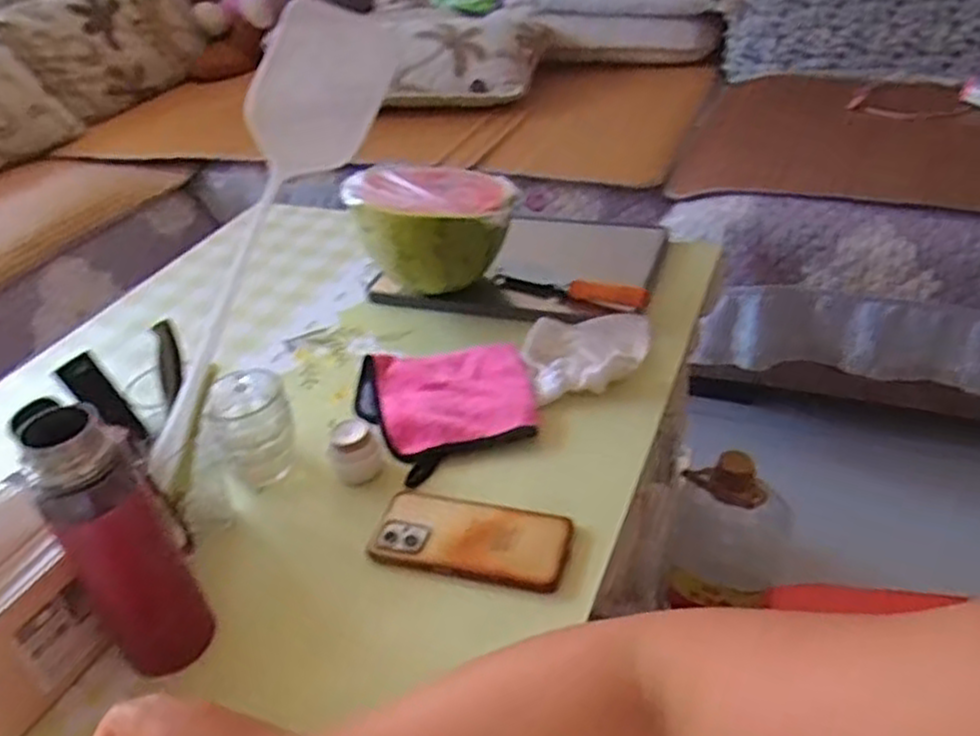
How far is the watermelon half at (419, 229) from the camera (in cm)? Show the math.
Edges: (339, 193), (520, 193)
True size parallel to the image plane: about 21.8 cm
Size in the image = 520 - 339 = 181 px
Focal length: about 770 px
Depth = focal length * true size / size in the image = 770 * 21.8 / 181 = 92.7 cm
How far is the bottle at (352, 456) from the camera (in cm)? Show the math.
Edges: (356, 418), (356, 486)
True size parallel to the image plane: about 6.3 cm
Size in the image = 486 - 418 = 68 px
Depth = focal length * true size / size in the image = 770 * 6.3 / 68 = 71.3 cm
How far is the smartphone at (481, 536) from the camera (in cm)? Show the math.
Edges: (379, 522), (568, 558)
True size parallel to the image plane: about 16.0 cm
Size in the image = sqrt((568 - 379)^2 + (558 - 522)^2) = 192 px
Depth = focal length * true size / size in the image = 770 * 16.0 / 192 = 64.2 cm
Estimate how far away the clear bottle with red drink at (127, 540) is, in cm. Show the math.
Edges: (47, 408), (188, 665)
True size parallel to the image plane: about 19.9 cm
Size in the image = sqrt((188 - 47)^2 + (665 - 408)^2) = 293 px
Depth = focal length * true size / size in the image = 770 * 19.9 / 293 = 52.3 cm
